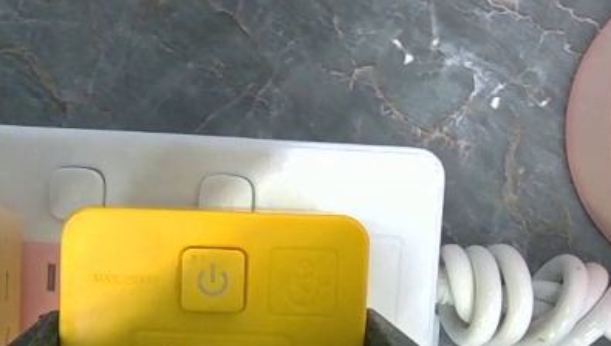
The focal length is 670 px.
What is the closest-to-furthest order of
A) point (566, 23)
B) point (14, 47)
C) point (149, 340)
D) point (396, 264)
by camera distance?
point (149, 340)
point (396, 264)
point (14, 47)
point (566, 23)

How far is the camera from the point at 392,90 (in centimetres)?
22.5

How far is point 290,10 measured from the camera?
223mm

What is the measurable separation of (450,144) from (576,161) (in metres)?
0.038

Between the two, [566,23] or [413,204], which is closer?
[413,204]

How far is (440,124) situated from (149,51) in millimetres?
97

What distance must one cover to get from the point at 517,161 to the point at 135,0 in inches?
5.26

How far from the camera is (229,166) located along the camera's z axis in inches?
7.40

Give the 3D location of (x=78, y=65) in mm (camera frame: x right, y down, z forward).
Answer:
(-74, -35, 213)

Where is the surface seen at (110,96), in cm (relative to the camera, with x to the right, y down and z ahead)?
(-6.3, -2.5, 21.4)

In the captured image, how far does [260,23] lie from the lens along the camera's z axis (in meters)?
0.221

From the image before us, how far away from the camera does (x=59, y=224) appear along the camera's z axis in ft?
0.591

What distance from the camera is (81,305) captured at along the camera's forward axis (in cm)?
12.1

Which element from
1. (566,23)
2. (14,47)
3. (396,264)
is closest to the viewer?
(396,264)

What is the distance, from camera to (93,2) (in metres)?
0.216

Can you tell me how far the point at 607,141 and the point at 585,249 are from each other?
40mm

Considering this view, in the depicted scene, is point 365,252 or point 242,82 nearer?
point 365,252

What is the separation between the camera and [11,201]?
0.590ft

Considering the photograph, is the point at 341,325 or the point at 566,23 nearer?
the point at 341,325

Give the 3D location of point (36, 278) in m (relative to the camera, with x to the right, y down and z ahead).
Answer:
(-0.074, 0.029, 0.175)

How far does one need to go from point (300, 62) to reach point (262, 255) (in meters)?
0.109

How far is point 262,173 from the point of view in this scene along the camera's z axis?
188 millimetres

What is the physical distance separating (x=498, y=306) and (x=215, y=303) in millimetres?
97
